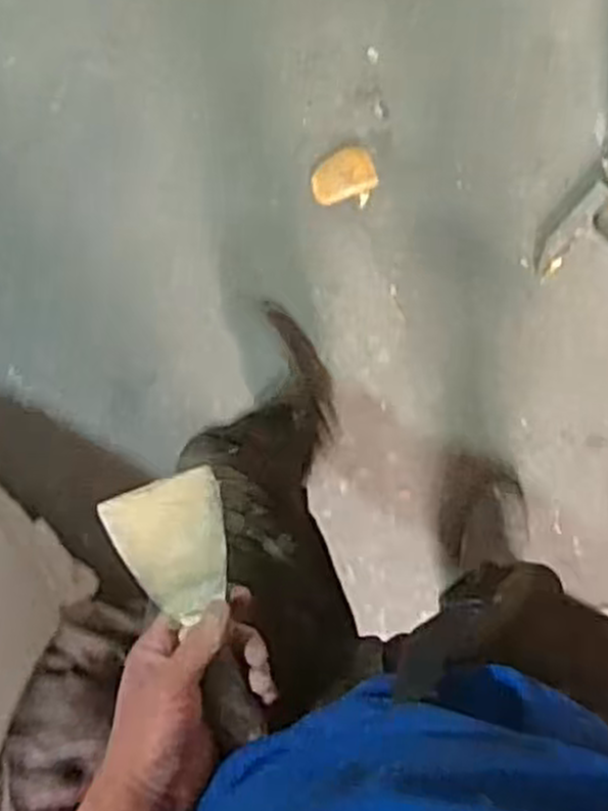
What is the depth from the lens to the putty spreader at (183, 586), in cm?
52.3
